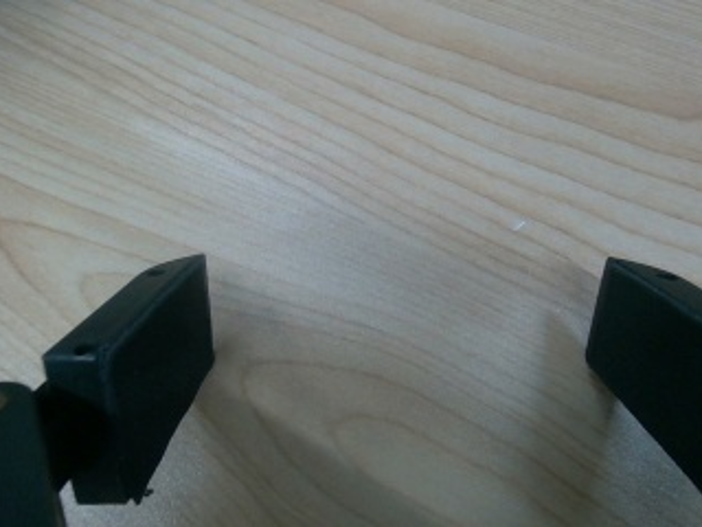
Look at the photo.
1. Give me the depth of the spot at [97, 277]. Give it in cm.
11.2
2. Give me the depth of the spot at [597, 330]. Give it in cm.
9.5
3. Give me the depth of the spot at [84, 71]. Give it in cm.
14.2
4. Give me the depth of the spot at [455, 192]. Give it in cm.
12.2
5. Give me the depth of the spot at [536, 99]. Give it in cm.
13.6
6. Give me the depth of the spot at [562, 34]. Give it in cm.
14.9
